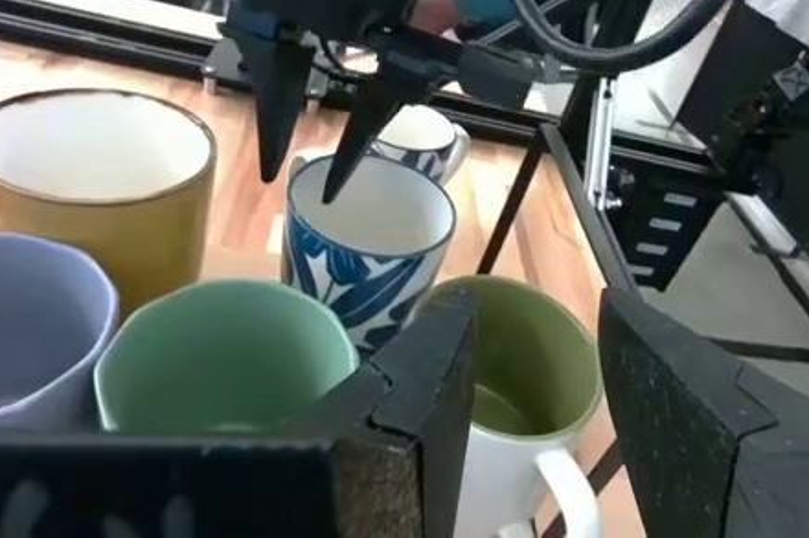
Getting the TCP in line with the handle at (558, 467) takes 1.6 cm to the right and 12.1 cm down.
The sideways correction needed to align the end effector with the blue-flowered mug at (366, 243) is 7.3 cm to the left.
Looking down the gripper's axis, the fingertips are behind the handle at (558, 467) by 9.2 cm.
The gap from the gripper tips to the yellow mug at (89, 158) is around 26.3 cm.
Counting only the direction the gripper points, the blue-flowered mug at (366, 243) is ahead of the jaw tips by 17.6 cm.
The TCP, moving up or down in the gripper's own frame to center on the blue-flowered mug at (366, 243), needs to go 6.0 cm down.
